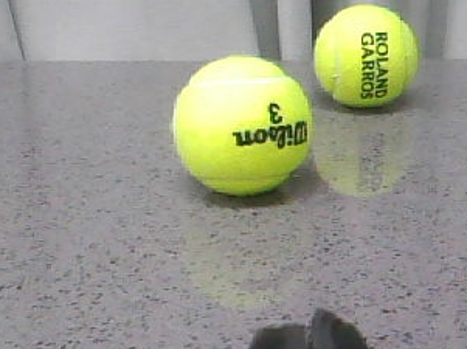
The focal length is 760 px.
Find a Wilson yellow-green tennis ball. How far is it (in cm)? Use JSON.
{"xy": [239, 112], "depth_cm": 34.6}
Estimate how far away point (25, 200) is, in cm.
38.2
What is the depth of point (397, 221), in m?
0.357
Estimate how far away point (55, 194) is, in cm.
39.0
